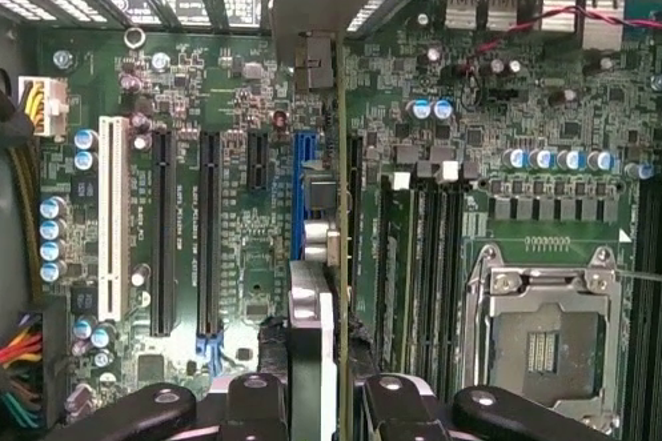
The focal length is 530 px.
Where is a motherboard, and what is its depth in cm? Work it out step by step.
Position in the image: (498, 160)
Endpoints: (43, 204), (640, 217)
Size in pixels = sqrt((640 - 43)**2 + (217 - 204)**2) = 597 px
True size ~ 27.2 cm
Depth = focal length * true size / size in pixels = 530 * 27.2 / 597 = 24.1 cm
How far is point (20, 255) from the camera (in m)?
0.22
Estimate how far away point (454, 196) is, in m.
0.23
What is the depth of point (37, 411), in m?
0.21
